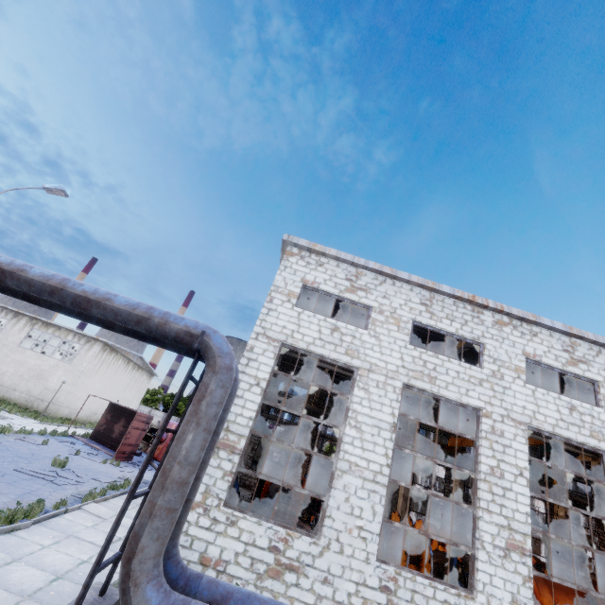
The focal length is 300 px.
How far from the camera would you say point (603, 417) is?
35.9ft

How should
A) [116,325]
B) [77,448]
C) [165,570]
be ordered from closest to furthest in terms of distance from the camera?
1. [165,570]
2. [116,325]
3. [77,448]

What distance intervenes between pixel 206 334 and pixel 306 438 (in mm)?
22521

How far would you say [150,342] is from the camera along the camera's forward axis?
276 inches

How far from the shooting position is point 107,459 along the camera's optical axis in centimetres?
1786

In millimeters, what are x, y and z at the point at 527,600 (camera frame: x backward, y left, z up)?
(-8359, -6204, -8242)

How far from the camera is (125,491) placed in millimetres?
13359

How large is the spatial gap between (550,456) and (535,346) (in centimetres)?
945

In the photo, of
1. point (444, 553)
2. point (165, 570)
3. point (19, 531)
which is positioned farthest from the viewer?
point (444, 553)

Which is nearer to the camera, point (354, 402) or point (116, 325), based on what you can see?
point (116, 325)

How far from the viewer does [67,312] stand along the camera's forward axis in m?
7.04

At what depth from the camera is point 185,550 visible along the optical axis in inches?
315

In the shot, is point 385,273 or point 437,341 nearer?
point 385,273

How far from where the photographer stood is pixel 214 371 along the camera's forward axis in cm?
573

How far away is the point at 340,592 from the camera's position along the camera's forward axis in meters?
7.99

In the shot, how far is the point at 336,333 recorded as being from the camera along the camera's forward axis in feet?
36.6

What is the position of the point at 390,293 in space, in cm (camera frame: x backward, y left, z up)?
(-1217, -356, 36)

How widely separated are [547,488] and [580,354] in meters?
22.1

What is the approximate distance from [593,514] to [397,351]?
7.75m

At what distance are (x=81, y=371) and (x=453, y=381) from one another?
32.7 meters

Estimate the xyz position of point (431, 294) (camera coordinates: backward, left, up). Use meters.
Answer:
(-12.38, -5.28, 0.33)

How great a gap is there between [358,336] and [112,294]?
26.0 feet

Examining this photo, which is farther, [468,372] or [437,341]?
[437,341]
